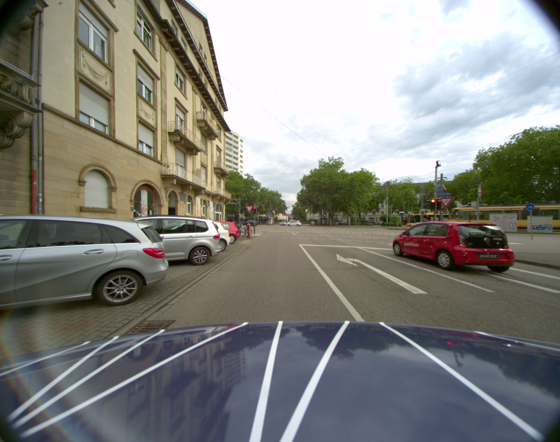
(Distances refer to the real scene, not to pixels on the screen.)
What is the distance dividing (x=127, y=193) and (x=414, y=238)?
47.2ft

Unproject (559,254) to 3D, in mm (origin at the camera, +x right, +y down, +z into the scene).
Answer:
(11441, 1297, 8092)

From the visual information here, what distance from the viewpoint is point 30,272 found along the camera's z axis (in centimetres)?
285

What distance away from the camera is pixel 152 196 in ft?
46.6

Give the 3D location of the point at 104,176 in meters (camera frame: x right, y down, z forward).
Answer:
(-8.79, -2.35, 9.78)

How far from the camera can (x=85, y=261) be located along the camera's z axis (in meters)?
3.19

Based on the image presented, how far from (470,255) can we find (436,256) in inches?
34.2

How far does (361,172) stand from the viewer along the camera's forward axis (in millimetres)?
52810

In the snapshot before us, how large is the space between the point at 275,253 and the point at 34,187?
9.40 m

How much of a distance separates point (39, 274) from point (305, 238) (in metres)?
15.5

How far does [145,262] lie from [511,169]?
229 ft

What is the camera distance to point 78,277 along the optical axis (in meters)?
3.14

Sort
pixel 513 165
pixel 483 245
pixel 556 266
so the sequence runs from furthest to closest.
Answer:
1. pixel 513 165
2. pixel 556 266
3. pixel 483 245

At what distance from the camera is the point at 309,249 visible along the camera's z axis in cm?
1080

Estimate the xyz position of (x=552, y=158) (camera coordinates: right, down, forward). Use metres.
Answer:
(49.50, -11.73, 35.86)

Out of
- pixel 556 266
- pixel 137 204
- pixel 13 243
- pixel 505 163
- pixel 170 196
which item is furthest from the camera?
pixel 505 163

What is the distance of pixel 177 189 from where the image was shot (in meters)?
16.5

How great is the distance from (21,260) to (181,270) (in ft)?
12.4

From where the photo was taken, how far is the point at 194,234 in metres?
6.50

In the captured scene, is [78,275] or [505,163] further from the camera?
[505,163]

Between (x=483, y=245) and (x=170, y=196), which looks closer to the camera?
(x=483, y=245)

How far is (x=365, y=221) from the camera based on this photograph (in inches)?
2735

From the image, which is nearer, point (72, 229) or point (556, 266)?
point (72, 229)
